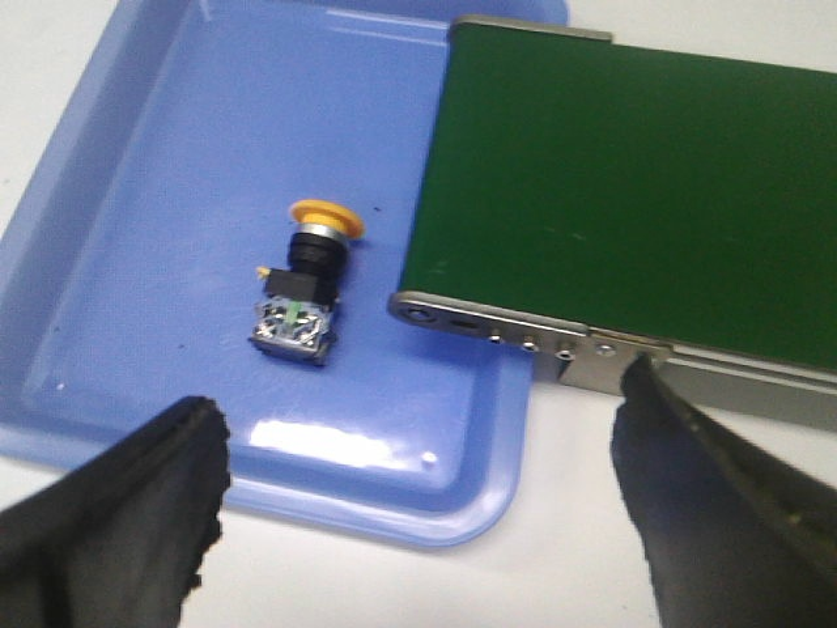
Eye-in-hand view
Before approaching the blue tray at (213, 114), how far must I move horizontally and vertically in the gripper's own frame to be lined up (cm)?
11.4 centimetres left, then 3.5 centimetres up
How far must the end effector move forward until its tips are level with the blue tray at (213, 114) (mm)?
Around 290 millimetres
